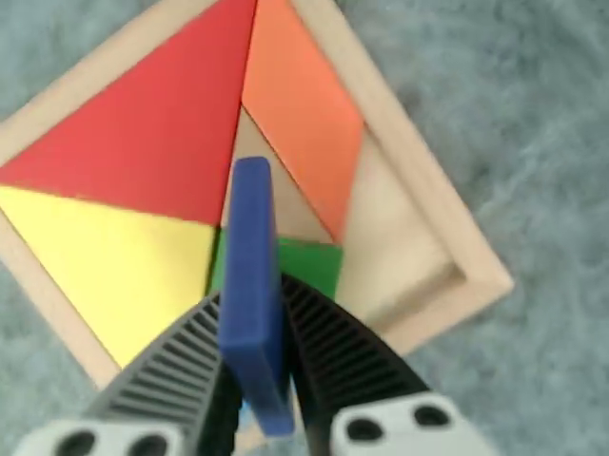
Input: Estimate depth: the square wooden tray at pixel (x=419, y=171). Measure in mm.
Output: 114mm
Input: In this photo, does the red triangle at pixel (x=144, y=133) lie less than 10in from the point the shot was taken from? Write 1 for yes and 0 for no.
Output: 1
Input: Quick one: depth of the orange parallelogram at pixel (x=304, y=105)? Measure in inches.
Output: 4.4in
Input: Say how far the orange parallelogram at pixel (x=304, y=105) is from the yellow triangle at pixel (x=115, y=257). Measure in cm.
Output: 6.8cm
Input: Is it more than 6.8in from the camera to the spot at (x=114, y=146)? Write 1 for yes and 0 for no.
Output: 0
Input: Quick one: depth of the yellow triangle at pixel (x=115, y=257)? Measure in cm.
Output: 12.3cm
